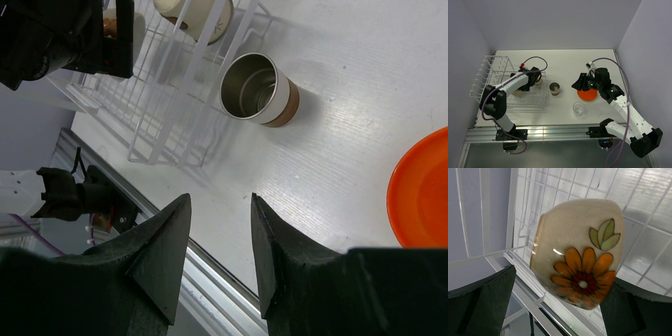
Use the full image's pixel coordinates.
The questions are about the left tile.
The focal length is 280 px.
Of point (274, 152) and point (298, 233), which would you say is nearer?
point (298, 233)

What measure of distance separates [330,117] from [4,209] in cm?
50.4

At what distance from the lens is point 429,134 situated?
0.26 metres

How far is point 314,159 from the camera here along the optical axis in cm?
34.7

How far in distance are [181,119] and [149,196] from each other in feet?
0.53

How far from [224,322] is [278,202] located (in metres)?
0.20

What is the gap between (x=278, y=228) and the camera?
0.313 feet

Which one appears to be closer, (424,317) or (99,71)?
(424,317)

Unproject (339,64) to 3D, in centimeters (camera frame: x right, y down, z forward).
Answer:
(13.6, -12.6, 33.7)

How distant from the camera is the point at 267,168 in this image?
385 mm

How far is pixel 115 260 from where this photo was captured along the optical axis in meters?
0.06

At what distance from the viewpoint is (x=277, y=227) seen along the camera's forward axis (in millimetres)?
96

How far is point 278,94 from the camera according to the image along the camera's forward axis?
298 millimetres

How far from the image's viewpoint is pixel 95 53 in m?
0.35

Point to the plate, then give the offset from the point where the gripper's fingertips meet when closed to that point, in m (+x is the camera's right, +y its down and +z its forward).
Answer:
(424, 189), offset (0.198, 0.005, 0.120)

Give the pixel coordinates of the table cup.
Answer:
(259, 87)

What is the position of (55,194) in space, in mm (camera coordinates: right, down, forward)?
(-299, 48, 469)

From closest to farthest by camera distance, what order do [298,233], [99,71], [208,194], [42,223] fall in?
[298,233], [99,71], [208,194], [42,223]

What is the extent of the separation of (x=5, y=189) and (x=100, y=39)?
279mm
